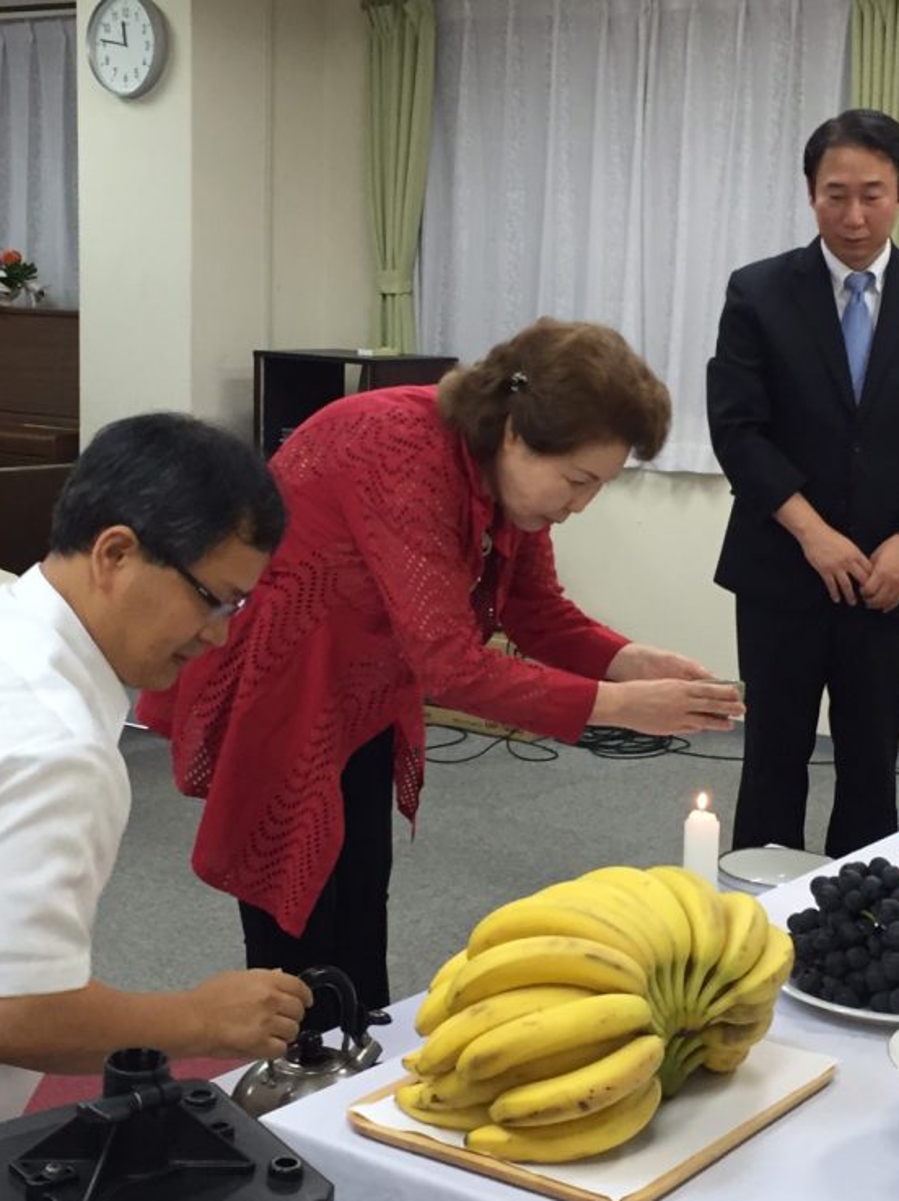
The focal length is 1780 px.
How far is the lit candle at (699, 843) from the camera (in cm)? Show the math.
Edge pixels: (705, 790), (702, 878)
Real span ≈ 9.6 cm
Apparent span = sqrt((705 - 702)^2 + (878 - 790)^2) = 88 px
Distance from the camera = focal length * real span / apparent span = 1780 * 9.6 / 88 = 194.2 cm
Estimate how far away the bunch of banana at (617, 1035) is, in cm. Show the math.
Edge pixels: (420, 1122), (752, 897)
Real span ≈ 29.8 cm
Apparent span = sqrt((752 - 420)^2 + (1122 - 897)^2) = 401 px
Distance from the camera = focal length * real span / apparent span = 1780 * 29.8 / 401 = 132.3 cm
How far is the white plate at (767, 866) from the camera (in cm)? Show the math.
Edge pixels: (718, 874), (829, 861)
Real span ≈ 16.7 cm
Apparent span = sqrt((829 - 718)^2 + (874 - 861)^2) = 112 px
Distance from the camera = focal length * real span / apparent span = 1780 * 16.7 / 112 = 265.4 cm
